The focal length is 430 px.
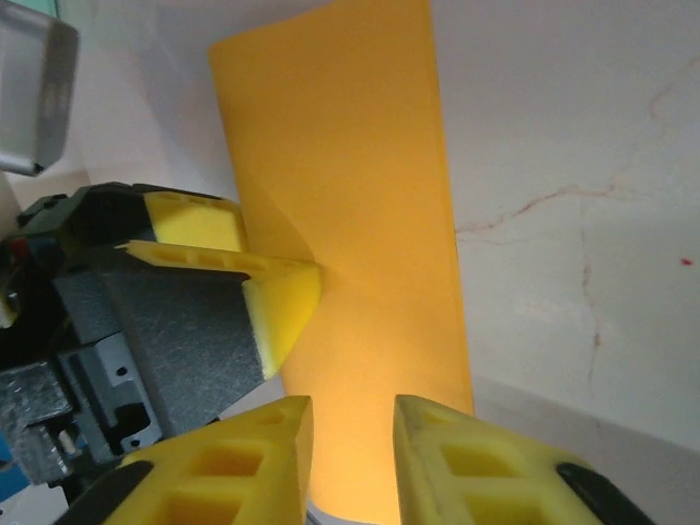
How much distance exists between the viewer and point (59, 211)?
0.15 meters

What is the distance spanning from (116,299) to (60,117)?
7.6 cm

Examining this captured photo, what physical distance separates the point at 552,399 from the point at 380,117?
9.2 centimetres

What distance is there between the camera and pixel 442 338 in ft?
0.45

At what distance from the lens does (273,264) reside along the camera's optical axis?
146 millimetres

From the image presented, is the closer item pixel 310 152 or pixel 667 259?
pixel 667 259

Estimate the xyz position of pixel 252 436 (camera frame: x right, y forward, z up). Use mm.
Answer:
(-16, 71, -29)

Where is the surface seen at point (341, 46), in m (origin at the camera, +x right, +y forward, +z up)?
(-0.002, 0.130, 0.066)

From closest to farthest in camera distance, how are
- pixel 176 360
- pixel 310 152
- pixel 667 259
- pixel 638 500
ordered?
pixel 667 259 < pixel 638 500 < pixel 176 360 < pixel 310 152

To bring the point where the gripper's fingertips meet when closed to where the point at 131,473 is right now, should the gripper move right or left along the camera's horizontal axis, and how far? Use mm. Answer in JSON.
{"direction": "left", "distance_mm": 32}

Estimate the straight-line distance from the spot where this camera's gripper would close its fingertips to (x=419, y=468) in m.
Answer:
0.03

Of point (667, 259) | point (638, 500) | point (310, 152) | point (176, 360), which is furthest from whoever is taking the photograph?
point (310, 152)

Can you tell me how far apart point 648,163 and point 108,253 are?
13.2cm

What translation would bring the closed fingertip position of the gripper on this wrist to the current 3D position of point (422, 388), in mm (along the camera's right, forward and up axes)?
(25, 59, -11)

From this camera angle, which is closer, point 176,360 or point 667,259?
point 667,259

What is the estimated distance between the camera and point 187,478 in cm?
6.0

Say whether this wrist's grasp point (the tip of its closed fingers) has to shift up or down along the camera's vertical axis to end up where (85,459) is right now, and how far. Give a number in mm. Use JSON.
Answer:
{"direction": "down", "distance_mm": 29}

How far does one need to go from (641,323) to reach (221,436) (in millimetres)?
85

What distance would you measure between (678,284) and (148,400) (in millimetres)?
134

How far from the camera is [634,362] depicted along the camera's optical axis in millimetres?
92

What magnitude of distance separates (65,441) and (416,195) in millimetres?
128

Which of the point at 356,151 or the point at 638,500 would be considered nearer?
the point at 638,500

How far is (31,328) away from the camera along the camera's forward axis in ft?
0.42

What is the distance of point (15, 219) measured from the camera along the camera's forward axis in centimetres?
15.6

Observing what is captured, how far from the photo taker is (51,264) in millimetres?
135

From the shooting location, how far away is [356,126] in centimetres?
13.6

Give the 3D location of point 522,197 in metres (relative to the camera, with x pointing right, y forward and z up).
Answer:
(0.041, 0.100, 0.015)
